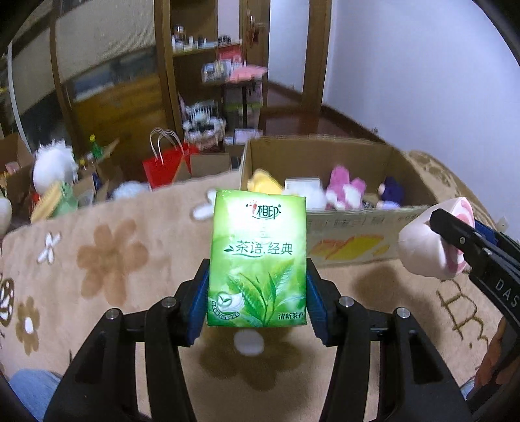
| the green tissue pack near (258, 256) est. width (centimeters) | 4.9 |
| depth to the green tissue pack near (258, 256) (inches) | 3.9 |
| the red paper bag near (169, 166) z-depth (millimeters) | 712 |
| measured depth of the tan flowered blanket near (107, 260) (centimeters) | 24.6 |
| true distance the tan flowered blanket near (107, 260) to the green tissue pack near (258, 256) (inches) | 11.3 |
